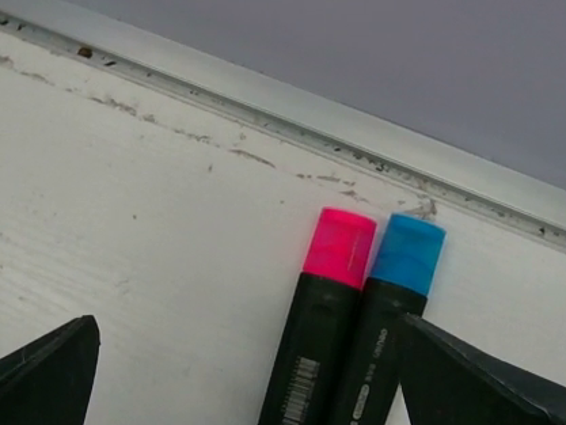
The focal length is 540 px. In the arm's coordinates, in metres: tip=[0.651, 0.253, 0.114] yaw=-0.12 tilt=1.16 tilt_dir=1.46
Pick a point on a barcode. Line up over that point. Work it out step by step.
Barcode: pixel (303, 379)
Where the gripper would land: (249, 337)
Error right in the image ≈ 0.022 m
Error up in the image ≈ -0.018 m
Image right, in the arm's axes = (cos(yaw), sin(yaw)) = (cos(-0.12), sin(-0.12)) = (0.993, -0.120)
Image up, in the arm's axes = (-sin(yaw), cos(yaw)) = (0.120, 0.993)
Move = error right × image right + error up × image up = 0.022 × (0.993, -0.120) + (-0.018) × (0.120, 0.993) = (0.020, -0.021) m
Goal = tip + move = (0.651, 0.253) + (0.020, -0.021) = (0.671, 0.232) m
Distance to move = √(0.020² + (-0.021)²) = 0.029 m
Lined up to begin with (within 0.02 m)? 0.029 ≥ 0.02, so no
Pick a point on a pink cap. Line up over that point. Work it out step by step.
Pink cap: pixel (342, 238)
Where the gripper would land: (249, 337)
Error right in the image ≈ 0.040 m
Error up in the image ≈ 0.041 m
Image right, in the arm's axes = (cos(yaw), sin(yaw)) = (cos(-0.12), sin(-0.12)) = (0.993, -0.120)
Image up, in the arm's axes = (-sin(yaw), cos(yaw)) = (0.120, 0.993)
Move = error right × image right + error up × image up = 0.040 × (0.993, -0.120) + 0.041 × (0.120, 0.993) = (0.045, 0.036) m
Goal = tip + move = (0.651, 0.253) + (0.045, 0.036) = (0.696, 0.289) m
Distance to move = √(0.045² + 0.036²) = 0.058 m
Lined up to begin with (within 0.02 m)? 0.058 ≥ 0.02, so no
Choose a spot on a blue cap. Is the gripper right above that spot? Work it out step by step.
Blue cap: pixel (409, 251)
Where the gripper would land: (249, 337)
Error right in the image ≈ 0.069 m
Error up in the image ≈ 0.036 m
Image right, in the arm's axes = (cos(yaw), sin(yaw)) = (cos(-0.12), sin(-0.12)) = (0.993, -0.120)
Image up, in the arm's axes = (-sin(yaw), cos(yaw)) = (0.120, 0.993)
Move = error right × image right + error up × image up = 0.069 × (0.993, -0.120) + 0.036 × (0.120, 0.993) = (0.073, 0.027) m
Goal = tip + move = (0.651, 0.253) + (0.073, 0.027) = (0.724, 0.280) m
Distance to move = √(0.073² + 0.027²) = 0.078 m
Lined up (within 0.02 m)? 0.078 ≥ 0.02, so no
